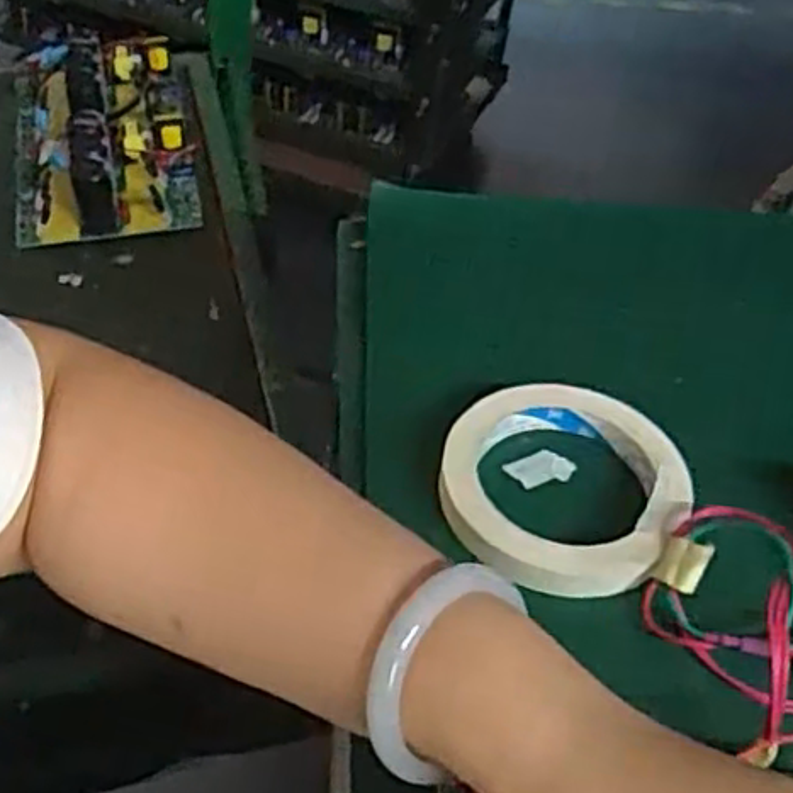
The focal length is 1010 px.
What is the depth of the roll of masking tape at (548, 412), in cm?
42.8
